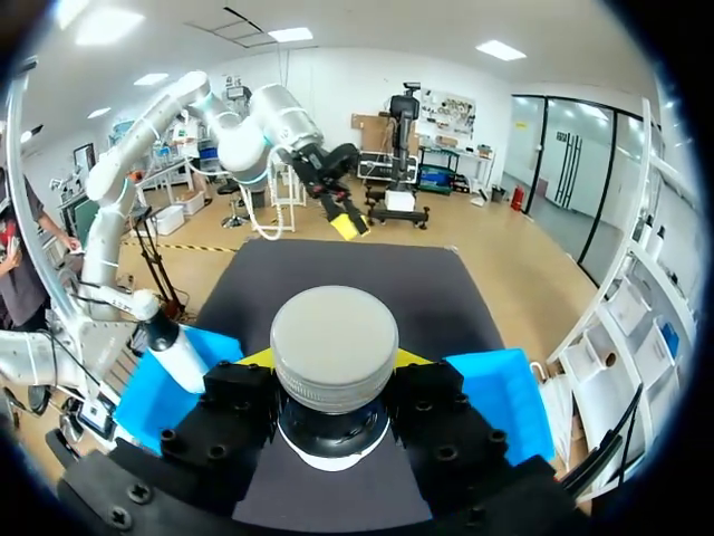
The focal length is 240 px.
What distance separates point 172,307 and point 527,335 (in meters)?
2.560

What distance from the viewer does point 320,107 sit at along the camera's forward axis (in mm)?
3580

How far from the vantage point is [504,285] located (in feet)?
5.886

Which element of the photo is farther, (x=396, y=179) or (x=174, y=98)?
(x=396, y=179)

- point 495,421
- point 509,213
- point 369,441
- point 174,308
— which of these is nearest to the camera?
point 369,441

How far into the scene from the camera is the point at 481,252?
2223 mm

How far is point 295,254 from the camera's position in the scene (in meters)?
0.665

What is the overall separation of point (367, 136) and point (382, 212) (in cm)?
196.8

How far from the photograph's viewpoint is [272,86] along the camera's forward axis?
38.9 centimetres

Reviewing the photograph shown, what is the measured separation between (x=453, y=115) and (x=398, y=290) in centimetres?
452.3

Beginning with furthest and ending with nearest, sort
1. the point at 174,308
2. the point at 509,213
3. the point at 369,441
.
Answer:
the point at 509,213 → the point at 174,308 → the point at 369,441

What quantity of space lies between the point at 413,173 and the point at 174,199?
3781mm

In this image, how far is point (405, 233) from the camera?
2493 millimetres

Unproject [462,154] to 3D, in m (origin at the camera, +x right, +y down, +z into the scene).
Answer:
(2.205, -1.996, 3.689)

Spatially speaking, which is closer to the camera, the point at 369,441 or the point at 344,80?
the point at 369,441

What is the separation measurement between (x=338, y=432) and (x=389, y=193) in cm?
262.1

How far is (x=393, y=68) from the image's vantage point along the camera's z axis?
310.6 cm

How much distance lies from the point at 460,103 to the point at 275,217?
3958 mm

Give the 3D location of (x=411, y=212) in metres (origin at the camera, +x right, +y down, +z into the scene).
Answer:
(0.735, -0.537, 2.493)

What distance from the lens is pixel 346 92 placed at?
3.406m

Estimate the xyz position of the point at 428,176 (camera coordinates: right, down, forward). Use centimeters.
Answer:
(147.8, -147.6, 375.7)

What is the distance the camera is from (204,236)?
2236 mm

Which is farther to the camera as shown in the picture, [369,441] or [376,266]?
[376,266]
